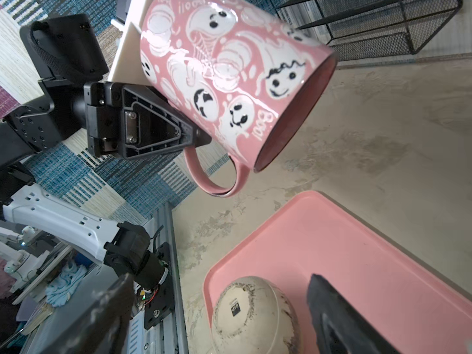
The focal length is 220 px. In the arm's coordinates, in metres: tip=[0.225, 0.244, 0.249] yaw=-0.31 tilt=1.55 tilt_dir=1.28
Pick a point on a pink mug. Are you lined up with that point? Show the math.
Pink mug: pixel (239, 70)
Going straight down, the gripper lands: below the picture
Error right in the picture ≈ 0.051 m
Error up in the picture ≈ 0.066 m
Picture right, in the arm's axes = (cos(yaw), sin(yaw)) = (cos(-0.31), sin(-0.31)) = (0.952, -0.305)
Picture up, in the arm's axes = (-sin(yaw), cos(yaw)) = (0.305, 0.952)
Move = error right * picture right + error up * picture up = 0.051 * (0.952, -0.305) + 0.066 * (0.305, 0.952) = (0.069, 0.047) m
Target = tip + move = (0.225, 0.244) + (0.069, 0.047) = (0.294, 0.291) m
Distance to move = sqrt(0.069^2 + 0.047^2) = 0.083 m
Lined up (within 0.02 m)? 0.083 >= 0.02, so no
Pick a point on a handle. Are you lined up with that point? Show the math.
Handle: pixel (206, 185)
Going straight down, the gripper lands: below the picture
Error right in the picture ≈ -0.017 m
Error up in the picture ≈ 0.095 m
Picture right, in the arm's axes = (cos(yaw), sin(yaw)) = (cos(-0.31), sin(-0.31)) = (0.952, -0.305)
Picture up, in the arm's axes = (-sin(yaw), cos(yaw)) = (0.305, 0.952)
Move = error right * picture right + error up * picture up = -0.017 * (0.952, -0.305) + 0.095 * (0.305, 0.952) = (0.013, 0.096) m
Target = tip + move = (0.225, 0.244) + (0.013, 0.096) = (0.238, 0.340) m
Distance to move = sqrt(0.013^2 + 0.096^2) = 0.097 m
Lined up (within 0.02 m)? 0.097 >= 0.02, so no
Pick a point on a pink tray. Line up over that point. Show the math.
Pink tray: pixel (310, 239)
Going straight down, the gripper lands: below the picture
Error right in the picture ≈ 0.021 m
Error up in the picture ≈ 0.195 m
Picture right, in the arm's axes = (cos(yaw), sin(yaw)) = (cos(-0.31), sin(-0.31)) = (0.952, -0.305)
Picture up, in the arm's axes = (-sin(yaw), cos(yaw)) = (0.305, 0.952)
Move = error right * picture right + error up * picture up = 0.021 * (0.952, -0.305) + 0.195 * (0.305, 0.952) = (0.079, 0.179) m
Target = tip + move = (0.225, 0.244) + (0.079, 0.179) = (0.304, 0.423) m
Distance to move = sqrt(0.079^2 + 0.179^2) = 0.196 m
Lined up before the move (within 0.02 m)? 0.196 >= 0.02, so no
